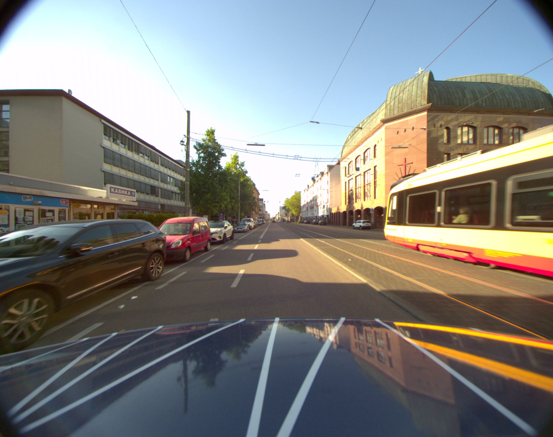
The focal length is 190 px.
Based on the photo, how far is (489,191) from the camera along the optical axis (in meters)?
7.19

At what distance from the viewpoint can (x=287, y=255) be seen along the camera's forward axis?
868 centimetres

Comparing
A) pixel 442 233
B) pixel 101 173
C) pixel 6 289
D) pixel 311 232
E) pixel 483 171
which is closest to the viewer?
pixel 6 289

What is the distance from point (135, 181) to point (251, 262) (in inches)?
1365

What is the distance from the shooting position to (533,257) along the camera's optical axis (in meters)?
4.23

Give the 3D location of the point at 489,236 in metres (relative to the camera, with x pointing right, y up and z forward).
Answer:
(5.53, -0.40, 5.06)

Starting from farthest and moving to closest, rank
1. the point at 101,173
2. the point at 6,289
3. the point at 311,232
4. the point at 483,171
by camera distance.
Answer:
the point at 101,173 > the point at 311,232 > the point at 483,171 > the point at 6,289

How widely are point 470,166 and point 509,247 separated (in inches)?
94.3

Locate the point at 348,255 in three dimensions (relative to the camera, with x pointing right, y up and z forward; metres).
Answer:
(3.05, -1.49, 8.31)

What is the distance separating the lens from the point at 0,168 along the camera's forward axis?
866 inches

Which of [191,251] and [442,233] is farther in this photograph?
[191,251]

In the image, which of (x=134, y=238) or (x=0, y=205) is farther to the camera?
(x=0, y=205)

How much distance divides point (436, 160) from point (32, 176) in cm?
4825

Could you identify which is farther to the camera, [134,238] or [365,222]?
[365,222]

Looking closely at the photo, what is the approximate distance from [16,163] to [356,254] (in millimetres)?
35522

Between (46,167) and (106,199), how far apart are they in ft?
48.4

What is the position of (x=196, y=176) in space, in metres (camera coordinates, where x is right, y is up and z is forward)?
(-10.99, 5.94, 26.26)

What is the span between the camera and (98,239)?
3.83 m

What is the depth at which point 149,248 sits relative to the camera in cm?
505

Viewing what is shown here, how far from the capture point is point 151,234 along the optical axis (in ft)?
17.9

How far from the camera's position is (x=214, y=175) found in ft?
90.4

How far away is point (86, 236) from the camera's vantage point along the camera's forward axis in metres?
3.64

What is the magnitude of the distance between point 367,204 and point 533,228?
106ft
